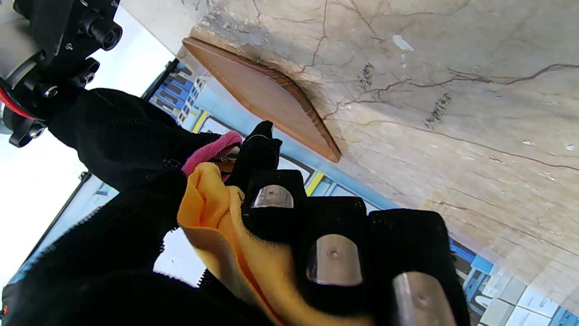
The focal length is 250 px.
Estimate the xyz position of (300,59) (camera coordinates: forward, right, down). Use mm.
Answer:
(228, 16, -103)

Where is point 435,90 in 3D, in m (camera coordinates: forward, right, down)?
(0.146, 0.090, -0.048)

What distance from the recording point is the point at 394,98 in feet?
0.594

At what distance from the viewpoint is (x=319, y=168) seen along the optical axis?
577 mm

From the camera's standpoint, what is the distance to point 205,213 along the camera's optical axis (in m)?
0.083

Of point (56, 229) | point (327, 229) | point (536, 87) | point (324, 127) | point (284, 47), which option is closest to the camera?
point (327, 229)

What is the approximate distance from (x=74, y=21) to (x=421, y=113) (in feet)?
0.719

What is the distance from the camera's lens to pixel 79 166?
101.3 cm

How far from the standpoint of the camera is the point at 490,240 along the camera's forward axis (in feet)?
0.973

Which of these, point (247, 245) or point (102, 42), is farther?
point (102, 42)

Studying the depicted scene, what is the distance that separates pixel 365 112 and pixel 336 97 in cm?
3.3

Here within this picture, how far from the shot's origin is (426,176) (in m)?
0.262

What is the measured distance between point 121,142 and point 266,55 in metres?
0.195

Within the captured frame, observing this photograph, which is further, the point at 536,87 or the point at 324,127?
the point at 324,127

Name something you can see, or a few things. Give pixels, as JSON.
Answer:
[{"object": "band", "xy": [210, 151]}, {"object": "cloth", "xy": [217, 226]}]

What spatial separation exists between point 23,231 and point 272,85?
1.284 m

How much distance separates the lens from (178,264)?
2.052ft

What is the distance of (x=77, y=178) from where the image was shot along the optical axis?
1.025 metres
